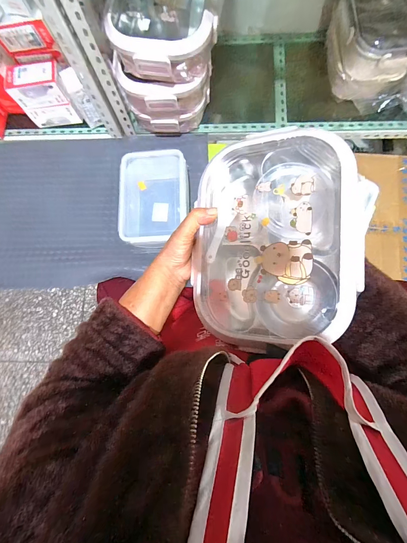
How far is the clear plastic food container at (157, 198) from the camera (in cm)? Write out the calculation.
Endpoints: (152, 150), (152, 247)
Real span ~ 23.1 cm
Span in pixels = 247 - 150 = 97 px
Focal length ~ 260 px
Distance from the camera = focal length * real span / span in pixels = 260 * 23.1 / 97 = 61.9 cm
